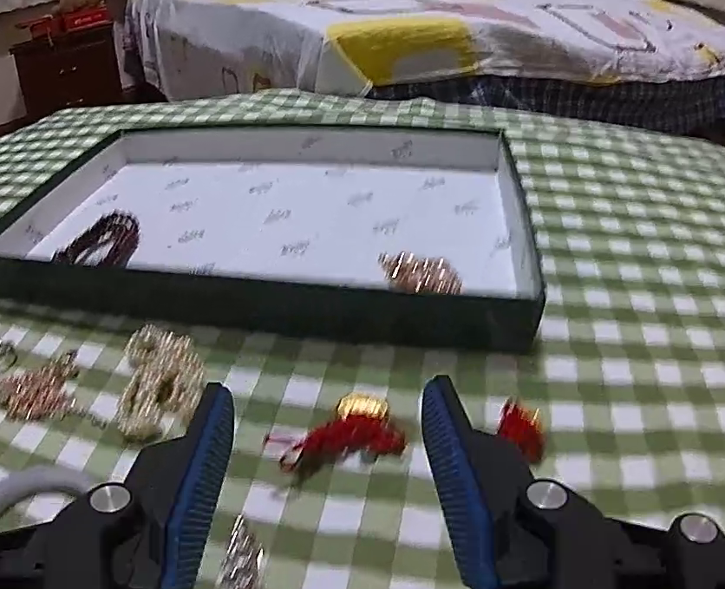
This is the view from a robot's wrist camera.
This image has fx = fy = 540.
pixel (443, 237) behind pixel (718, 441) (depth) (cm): 13.6
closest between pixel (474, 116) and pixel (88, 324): pixel (88, 324)
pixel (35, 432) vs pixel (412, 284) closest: pixel (35, 432)
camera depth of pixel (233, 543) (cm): 17.0
